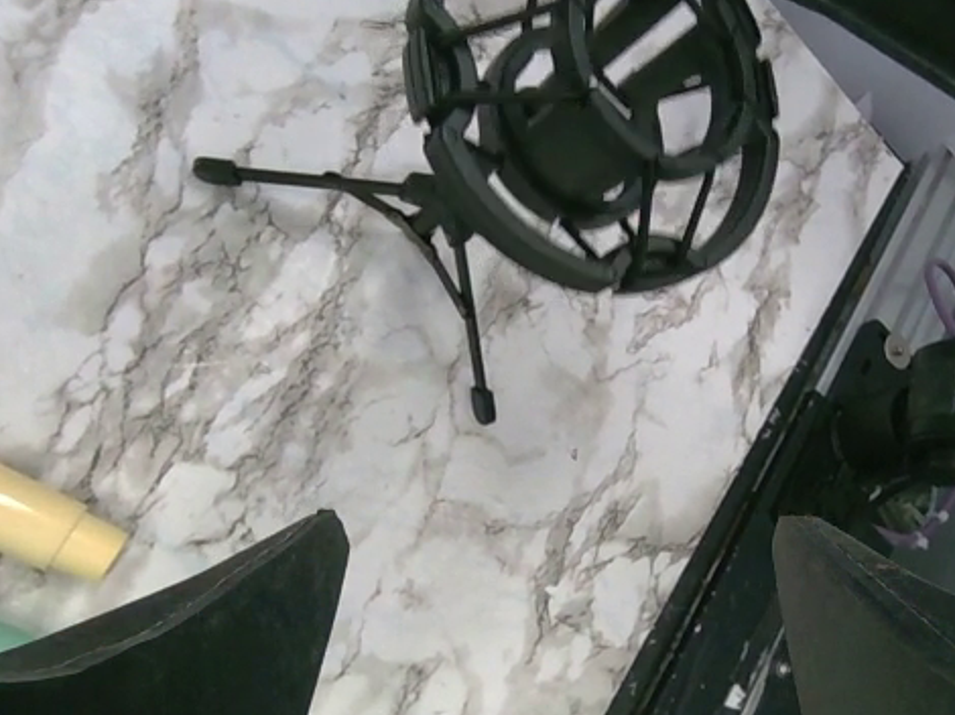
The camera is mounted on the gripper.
Q1. The small tripod stand seen at 220,173 - right of the hand or not? Yes or no?
A1. no

Q2. What is the projected distance from the fingertips to the small tripod stand seen at 220,173 along the approach direction?
A2. 28.0 centimeters

